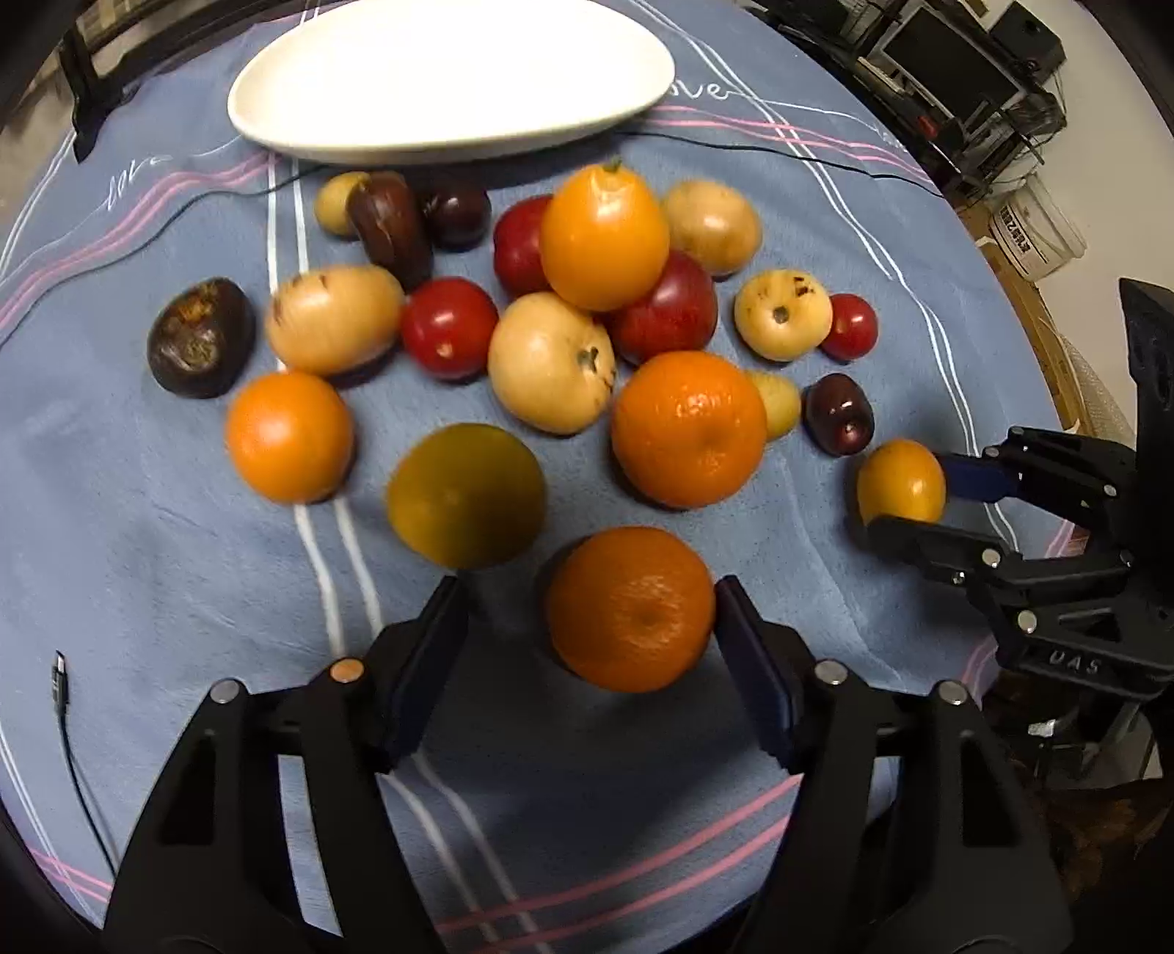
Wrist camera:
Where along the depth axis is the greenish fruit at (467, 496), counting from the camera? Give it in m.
In camera coordinates, the greenish fruit at (467, 496) has a depth of 0.103 metres.
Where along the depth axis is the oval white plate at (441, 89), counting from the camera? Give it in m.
In camera coordinates, the oval white plate at (441, 89) has a depth of 0.146 metres.
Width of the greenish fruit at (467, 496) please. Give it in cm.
The true width of the greenish fruit at (467, 496) is 4.1 centimetres.
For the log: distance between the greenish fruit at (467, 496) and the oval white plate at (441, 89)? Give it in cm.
A straight line from the greenish fruit at (467, 496) to the oval white plate at (441, 89) would be 19.0 centimetres long.
